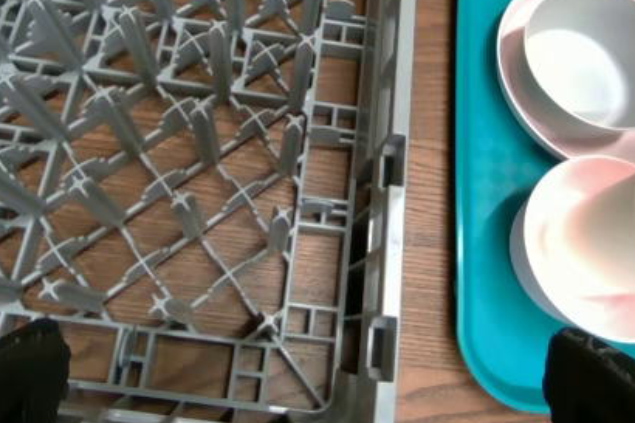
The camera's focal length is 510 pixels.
Looking down the gripper's axis, how far ahead of the tips is the cup at (x=601, y=51)?
34.5 cm
Give the horizontal offset in the image from the fingertips to the cup at (x=601, y=51).
right by 24.3 cm
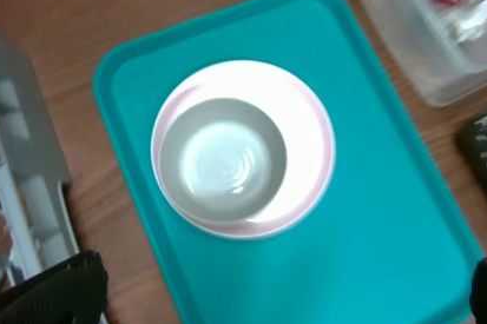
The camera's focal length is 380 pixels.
Looking down the gripper's axis, how far ahead of the tips is the teal tray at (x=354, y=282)?
21.9 cm
Give the horizontal offset in the image from the fingertips to the teal tray.
right by 6.5 cm
